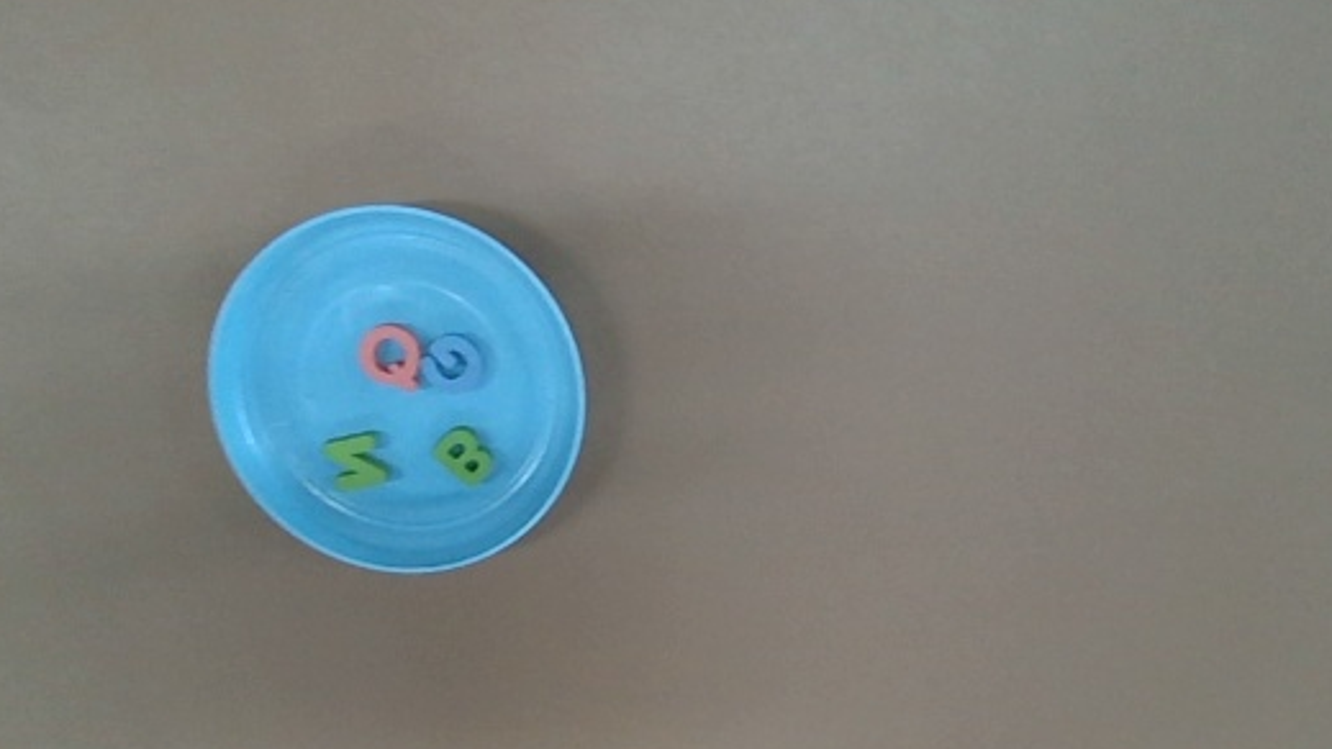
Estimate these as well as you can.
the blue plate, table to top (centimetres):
2.1
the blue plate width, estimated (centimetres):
19.6
